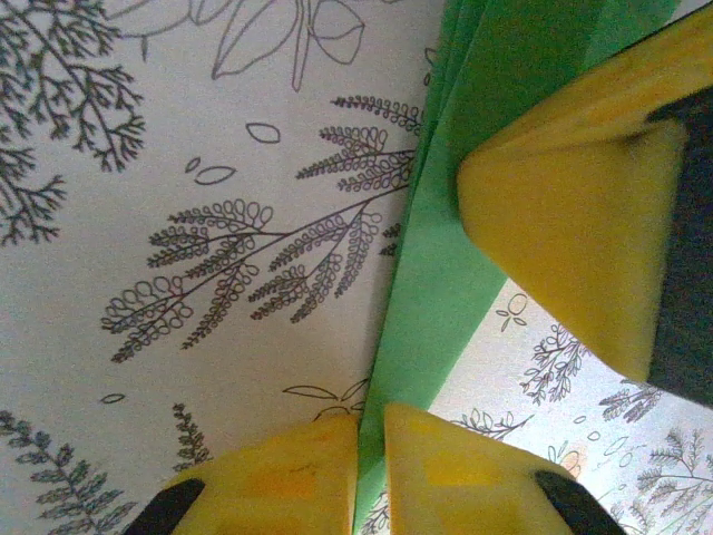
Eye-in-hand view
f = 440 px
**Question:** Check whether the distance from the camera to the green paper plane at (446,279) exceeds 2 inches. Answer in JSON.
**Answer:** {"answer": true}

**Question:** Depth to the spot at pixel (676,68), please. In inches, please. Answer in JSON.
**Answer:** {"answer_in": 2.1}

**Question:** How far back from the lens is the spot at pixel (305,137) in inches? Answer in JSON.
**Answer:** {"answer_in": 2.8}

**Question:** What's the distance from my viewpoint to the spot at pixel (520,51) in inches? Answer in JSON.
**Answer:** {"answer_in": 3.3}

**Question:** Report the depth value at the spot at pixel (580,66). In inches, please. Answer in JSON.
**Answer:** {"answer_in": 3.5}

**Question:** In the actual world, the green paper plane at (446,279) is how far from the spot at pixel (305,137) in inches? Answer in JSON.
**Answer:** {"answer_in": 1.6}

